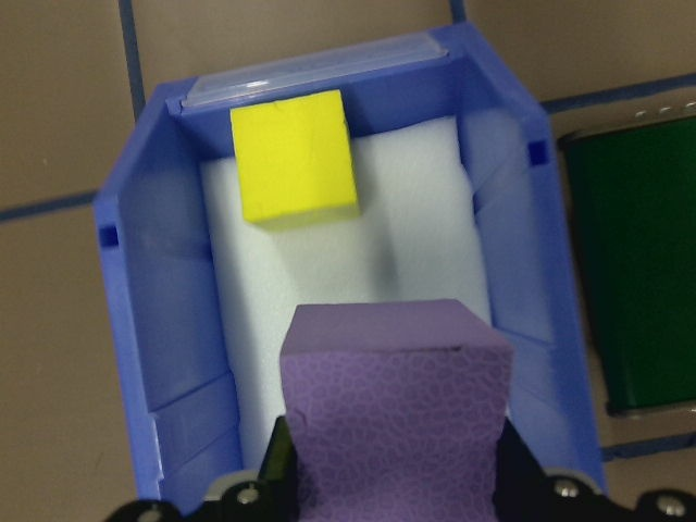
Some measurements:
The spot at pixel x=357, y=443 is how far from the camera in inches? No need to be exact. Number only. 5
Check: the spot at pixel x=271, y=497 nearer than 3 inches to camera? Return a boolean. false
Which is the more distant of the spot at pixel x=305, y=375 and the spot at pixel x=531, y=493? spot at pixel x=305, y=375
